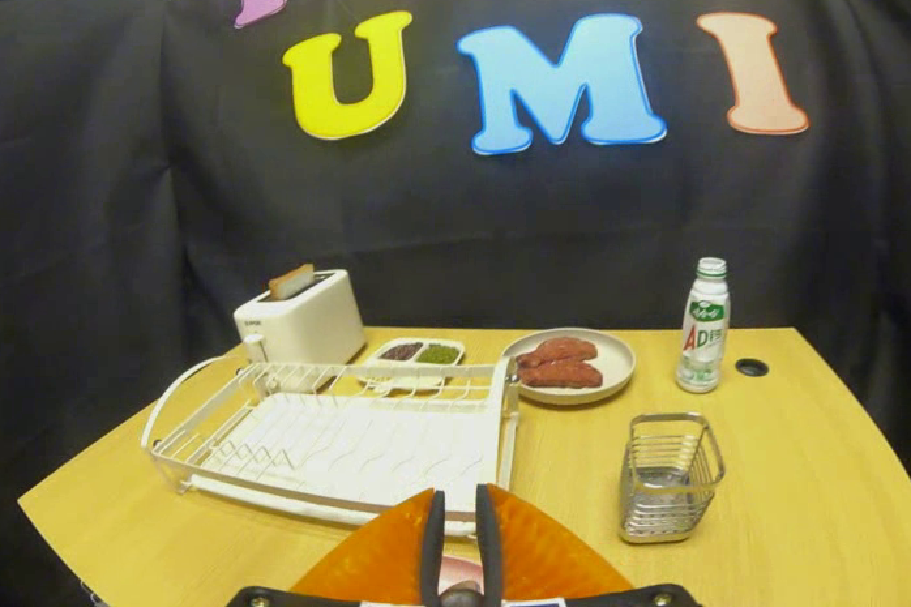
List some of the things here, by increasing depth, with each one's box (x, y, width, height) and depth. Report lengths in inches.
1. metal wire basket: [621, 412, 103, 131]; 13.7 in
2. white plastic bottle: [676, 257, 54, 136]; 18.1 in
3. white dish rack: [142, 363, 379, 172]; 18.8 in
4. orange letter: [696, 12, 113, 122]; 20.1 in
5. brown sweet potato: [519, 359, 84, 30]; 22.1 in
6. blue letter: [457, 14, 209, 140]; 22.5 in
7. round white plate: [499, 328, 137, 77]; 23.6 in
8. brown sweet potato: [518, 337, 80, 31]; 25.0 in
9. white toaster: [234, 269, 131, 95]; 25.1 in
10. yellow letter: [283, 10, 129, 130]; 28.8 in

